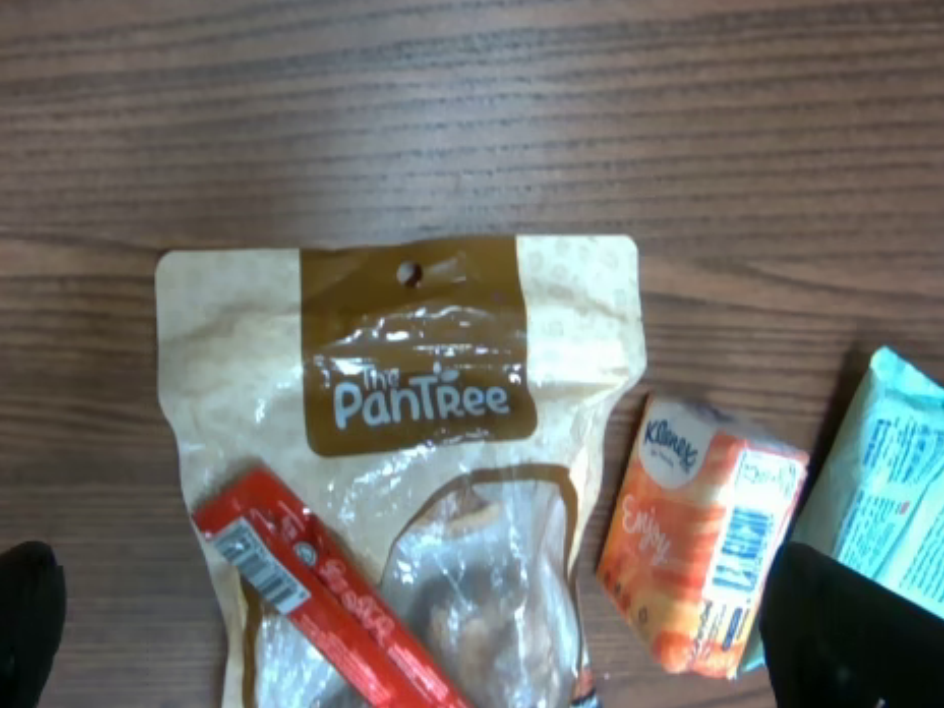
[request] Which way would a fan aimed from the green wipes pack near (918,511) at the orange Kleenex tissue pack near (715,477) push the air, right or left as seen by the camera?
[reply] Left.
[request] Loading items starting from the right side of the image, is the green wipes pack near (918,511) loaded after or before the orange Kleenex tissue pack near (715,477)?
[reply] Before.
